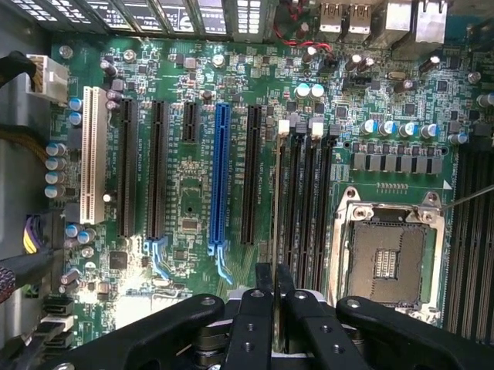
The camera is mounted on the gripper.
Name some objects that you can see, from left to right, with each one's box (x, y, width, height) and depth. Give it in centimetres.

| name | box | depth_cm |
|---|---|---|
| black cable | [0, 123, 48, 27] | 17.1 |
| black cable | [15, 337, 30, 33] | 17.5 |
| green computer motherboard | [52, 36, 420, 309] | 19.9 |
| red wire | [273, 0, 59, 52] | 17.3 |

